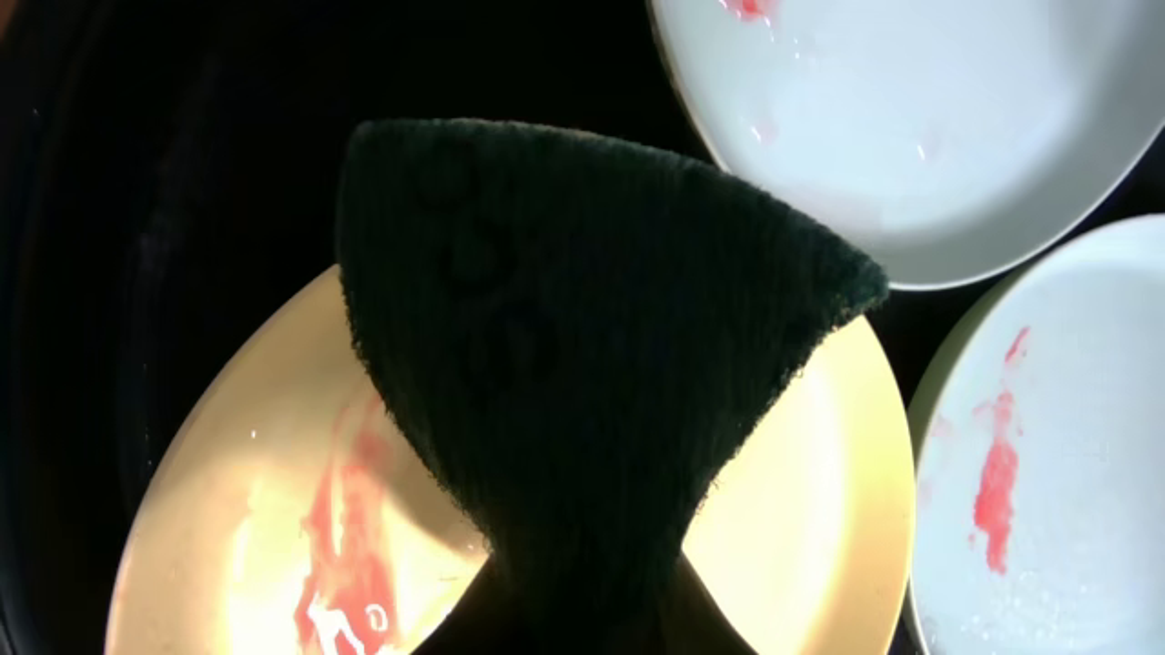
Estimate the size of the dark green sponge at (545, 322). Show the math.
Physical size ≈ 5.2 cm
Endpoints: (345, 170), (726, 459)
Apparent size = sqrt((726 - 345)^2 + (459 - 170)^2) = 478 px
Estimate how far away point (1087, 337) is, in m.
0.201
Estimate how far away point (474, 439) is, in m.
0.061
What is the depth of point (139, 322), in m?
0.110
